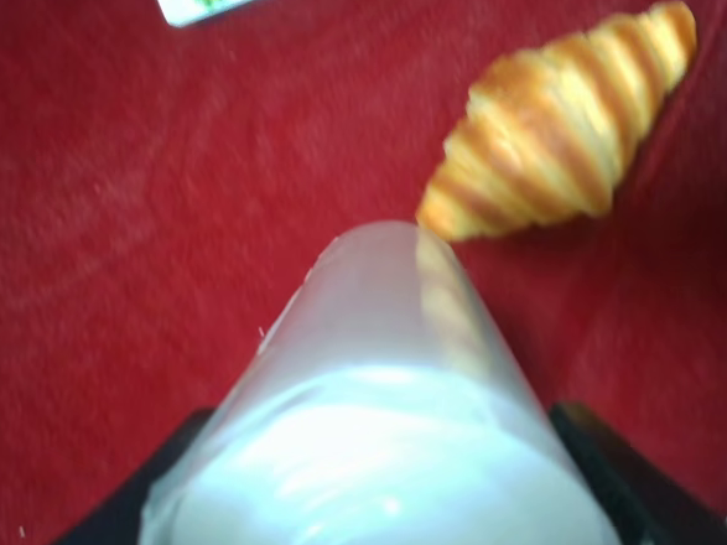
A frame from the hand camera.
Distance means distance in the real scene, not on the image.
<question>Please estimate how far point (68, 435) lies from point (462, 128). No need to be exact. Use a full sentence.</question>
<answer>The 3D distance between point (68, 435) and point (462, 128) comes to 248 millimetres.</answer>
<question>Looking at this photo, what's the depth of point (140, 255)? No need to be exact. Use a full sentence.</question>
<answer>Judging by eye, point (140, 255) is 372 millimetres from the camera.</answer>
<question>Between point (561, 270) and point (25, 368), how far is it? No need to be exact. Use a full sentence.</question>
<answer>Point (25, 368) and point (561, 270) are 273 millimetres apart.</answer>
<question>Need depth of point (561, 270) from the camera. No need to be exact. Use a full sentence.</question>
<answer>Measured from the camera, point (561, 270) is 380 millimetres away.</answer>
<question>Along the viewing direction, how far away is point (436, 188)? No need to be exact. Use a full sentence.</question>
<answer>Point (436, 188) is at a depth of 354 millimetres.</answer>
